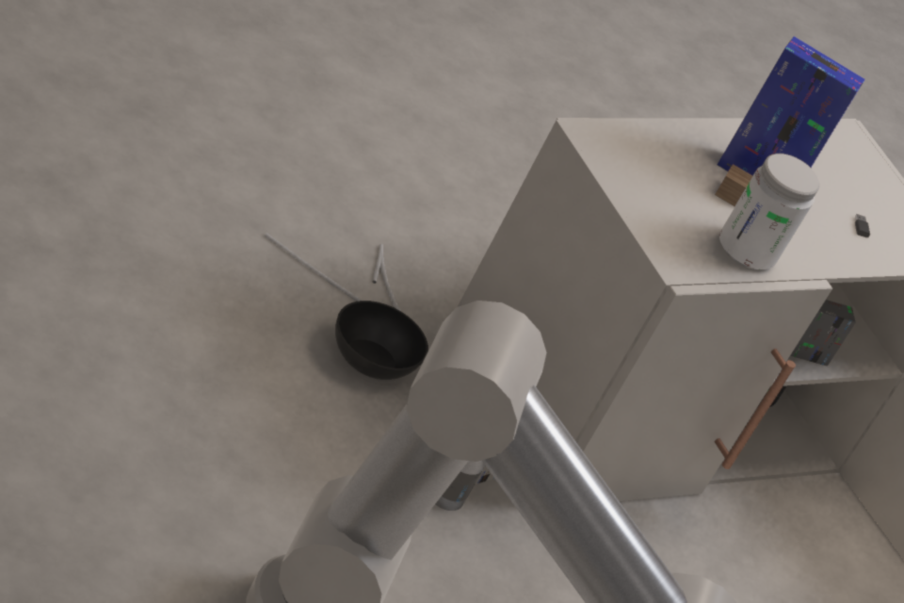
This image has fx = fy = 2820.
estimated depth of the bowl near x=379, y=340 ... 3.27 m
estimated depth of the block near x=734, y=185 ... 3.13 m
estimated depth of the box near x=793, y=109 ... 3.12 m
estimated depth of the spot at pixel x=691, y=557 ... 3.21 m
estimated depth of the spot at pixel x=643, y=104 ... 3.88 m
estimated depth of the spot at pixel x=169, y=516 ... 2.93 m
